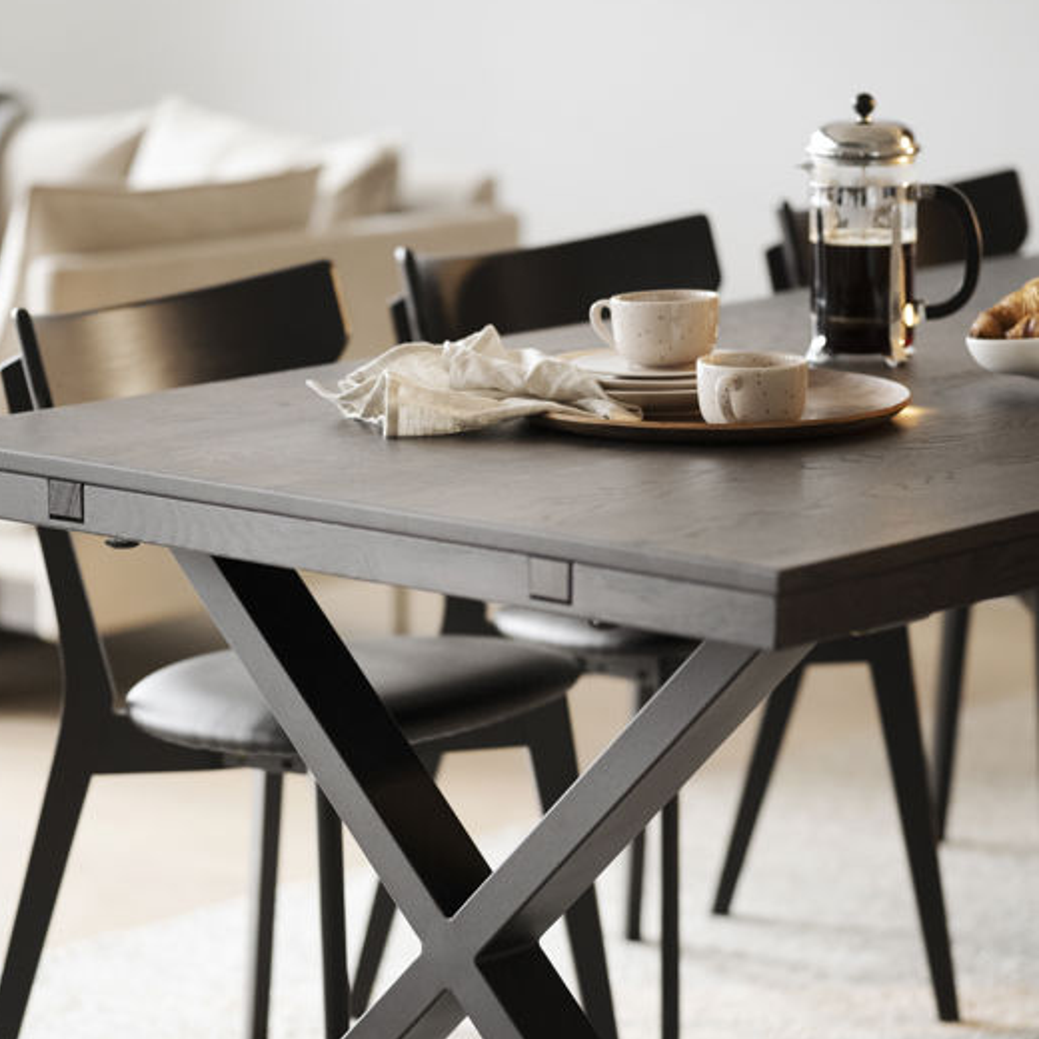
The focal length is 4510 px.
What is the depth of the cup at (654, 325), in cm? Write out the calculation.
Edges: (589, 322), (719, 316)
Physical size: about 11.1 cm
Apparent size = sqrt((719 - 589)^2 + (322 - 316)^2) = 130 px
Distance = focal length * physical size / apparent size = 4510 * 11.1 / 130 = 385.1 cm
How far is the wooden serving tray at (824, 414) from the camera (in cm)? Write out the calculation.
Edges: (556, 435), (911, 393)
Physical size: about 30.6 cm
Apparent size = sqrt((911 - 556)^2 + (435 - 393)^2) = 357 px
Distance = focal length * physical size / apparent size = 4510 * 30.6 / 357 = 386.6 cm
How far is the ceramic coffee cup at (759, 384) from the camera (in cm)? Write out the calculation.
Edges: (696, 388), (808, 388)
Physical size: about 9.3 cm
Apparent size = 808 - 696 = 112 px
Distance = focal length * physical size / apparent size = 4510 * 9.3 / 112 = 374.5 cm
